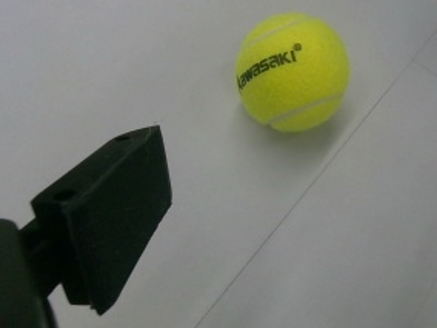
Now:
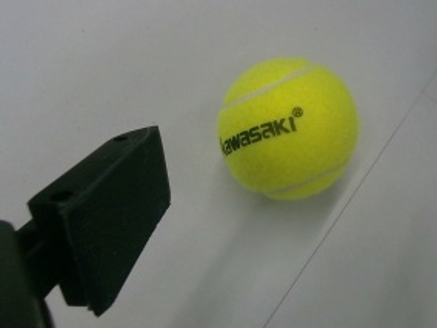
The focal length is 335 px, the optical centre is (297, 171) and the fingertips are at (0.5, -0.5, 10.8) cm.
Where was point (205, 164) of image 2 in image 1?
[224, 109]
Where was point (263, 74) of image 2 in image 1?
[272, 21]
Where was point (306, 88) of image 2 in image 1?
[305, 30]
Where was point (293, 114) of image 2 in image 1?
[293, 48]
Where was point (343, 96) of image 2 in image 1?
[336, 40]
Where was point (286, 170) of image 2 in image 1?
[288, 94]
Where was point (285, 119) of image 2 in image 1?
[288, 52]
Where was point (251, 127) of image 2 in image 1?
[261, 59]
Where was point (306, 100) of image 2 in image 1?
[305, 39]
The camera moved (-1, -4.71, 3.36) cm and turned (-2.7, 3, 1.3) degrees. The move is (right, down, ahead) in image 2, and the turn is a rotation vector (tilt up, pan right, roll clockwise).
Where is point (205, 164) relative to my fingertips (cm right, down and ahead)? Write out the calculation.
In image 1: (224, 109)
Lens distortion: small
Corrected for the turn = (224, 109) rotated by (2.7, -3, -1.3) degrees = (203, 94)
Parallax in y = 94 - 164 = -70 px
Pixels from centre = 94 - 171 = -77 px
Depth = (focal length * move down - pixels from centre * move ahead) / parallax = (335 * (-4.71) - (-77) * 3.36) / (-70) = (-1577.85 - (-258.72)) / (-70) = -1319.13 / (-70) = 18.8 cm
Right of the camera = (x - centre x) * depth / focal length = (205 - 297) * 18.8 / 335 = -5.2 cm
Down from the camera = (y - centre y) * depth / focal length = (164 - 171) * 18.8 / 335 = -0.4 cm
From the fingertips = (right, down, depth) - fingertips = (-5.2, -0.4, 18.8) - (0.5, -0.5, 10.8) = (-5.7, 0.1, 8.0) cm
Between the fingers? no
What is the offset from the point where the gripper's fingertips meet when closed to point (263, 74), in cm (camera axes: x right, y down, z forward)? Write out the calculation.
In image 1: (272, 21)
Lens distortion: small
Corrected for the turn = (272, 21) rotated by (2.7, -3, -1.3) degrees = (250, 2)
Parallax in y = 2 - 74 = -72 px
Pixels from centre = 2 - 171 = -169 px
Depth = (focal length * move down - pixels from centre * move ahead) / parallax = (335 * (-4.71) - (-169) * 3.36) / (-72) = (-1577.85 - (-567.84)) / (-72) = -1010.01 / (-72) = 14.0 cm
Right of the camera = (x - centre x) * depth / focal length = (263 - 297) * 14.0 / 335 = -1.4 cm
Down from the camera = (y - centre y) * depth / focal length = (74 - 171) * 14.0 / 335 = -4.1 cm
From the fingertips = (right, down, depth) - fingertips = (-1.4, -4.1, 14.0) - (0.5, -0.5, 10.8) = (-1.9, -3.6, 3.2) cm
Between the fingers? no
